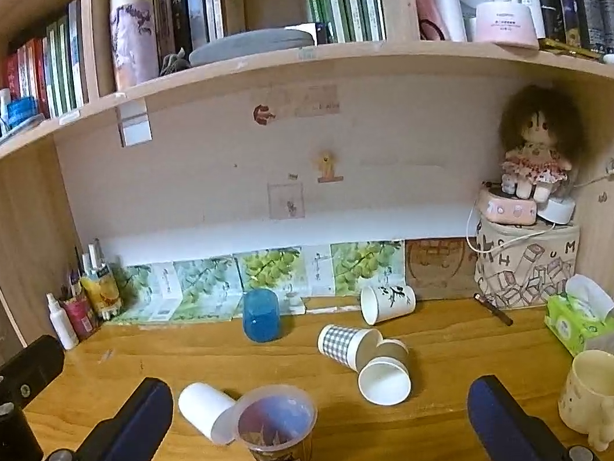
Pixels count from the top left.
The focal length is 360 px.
Question: Should someone behind the camera, looking the same way, grab the green tissue box @ (580,322) with their left or right hand if they want to reach across their body?
Answer: left

Question: In a re-render with exponential distance fog, which would show weaker contrast, the yellow mug @ (592,397) or the plain paper cup @ (384,376)?
Answer: the plain paper cup

Question: If the arm is centered on the plain paper cup @ (384,376) and needs to be centered on the yellow mug @ (592,397), does it move right or left in the camera view?
Answer: right

Question: A speaker who always confuses left and right asks for 'the left one' of the yellow mug @ (592,397) and the checked cup @ (350,344) in this picture. Which do they actually want, the yellow mug @ (592,397) or the checked cup @ (350,344)?
Answer: the yellow mug

Question: To reach the printed bag @ (529,254) from the image centre, should the gripper move away from or towards the image's right edge?
Answer: towards

